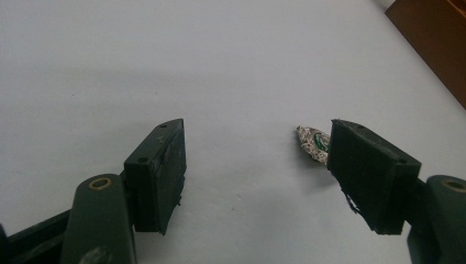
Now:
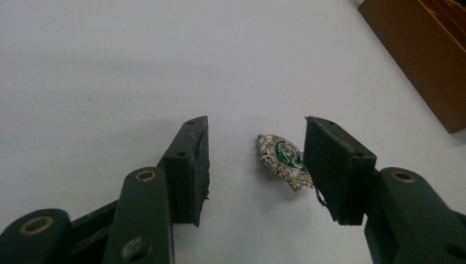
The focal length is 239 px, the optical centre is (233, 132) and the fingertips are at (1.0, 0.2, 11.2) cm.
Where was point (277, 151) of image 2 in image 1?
[316, 140]
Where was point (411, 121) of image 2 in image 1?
[444, 120]
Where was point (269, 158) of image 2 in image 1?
[310, 146]
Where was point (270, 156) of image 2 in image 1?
[310, 144]
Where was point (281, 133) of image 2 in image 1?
[317, 127]
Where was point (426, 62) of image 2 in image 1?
[459, 62]
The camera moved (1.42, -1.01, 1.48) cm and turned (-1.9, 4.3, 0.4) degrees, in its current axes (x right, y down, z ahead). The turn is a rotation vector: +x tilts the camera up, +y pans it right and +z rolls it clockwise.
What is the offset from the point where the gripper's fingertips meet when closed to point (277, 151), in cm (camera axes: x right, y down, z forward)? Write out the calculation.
Match in image 1: (316, 140)
Lens distortion: small
With the camera's turn undone = (316, 140) rotated by (1.9, -4.3, -0.4) degrees = (296, 131)
Disparity in y = 131 - 151 = -20 px
Pixels from centre = 131 - 132 = -1 px
Depth = (focal length · move down - pixels from centre · move ahead) / disparity = (239 · (-1.01) - (-1) · 1.48) / (-20) = (-241.39 - (-1.48)) / (-20) = -239.91 / (-20) = 12.0 cm
Right of the camera = (x - centre x) · depth / focal length = (277 - 233) · 12.0 / 239 = 2.2 cm
Down from the camera = (y - centre y) · depth / focal length = (151 - 132) · 12.0 / 239 = 1.0 cm
Offset = (right, down, depth) - fingertips = (2.2, 1.0, 12.0) - (1.0, 0.2, 11.2) = (1.2, 0.8, 0.8) cm
Between the fingers? maybe
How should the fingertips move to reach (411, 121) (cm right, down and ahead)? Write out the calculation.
Match in image 1: (444, 120)
Lens distortion: small
With the camera's turn undone = (444, 120) rotated by (1.9, -4.3, -0.4) degrees = (414, 112)
Disparity in y = 112 - 121 = -9 px, too small to triangulate
Estimated depth ≈ 22.7 cm
Right of the camera ≈ 17.1 cm
Down from the camera ≈ -1.0 cm
Offset = (right, down, depth) - fingertips = (17.1, -1.0, 22.7) - (1.0, 0.2, 11.2) = (16.1, -1.2, 11.5) cm
Between the fingers? no
